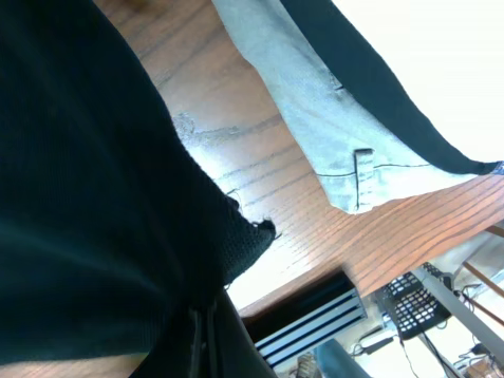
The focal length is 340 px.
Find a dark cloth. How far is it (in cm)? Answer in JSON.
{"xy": [356, 63], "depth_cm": 15.8}
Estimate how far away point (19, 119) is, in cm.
15.2
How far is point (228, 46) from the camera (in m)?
0.17
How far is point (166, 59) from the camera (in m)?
0.17
